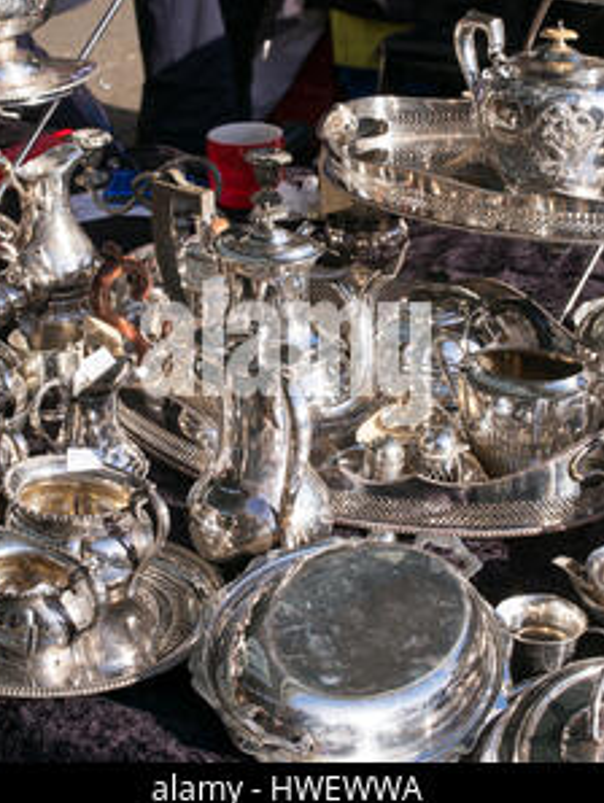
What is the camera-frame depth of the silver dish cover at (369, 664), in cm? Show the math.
Edge pixels: (193, 650), (511, 650)
Real span across the view ≈ 21.1 cm
Apparent span = 511 − 193 = 318 px
Focal length ≈ 1410 px
Depth = focal length × real span / apparent span = 1410 × 21.1 / 318 = 93.6 cm
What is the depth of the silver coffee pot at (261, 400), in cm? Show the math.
Edge pixels: (256, 205), (274, 548)
Real span across the view ≈ 26.2 cm
Apparent span = √((274 − 256)² + (548 − 205)²) = 343 px
Depth = focal length × real span / apparent span = 1410 × 26.2 / 343 = 107.7 cm
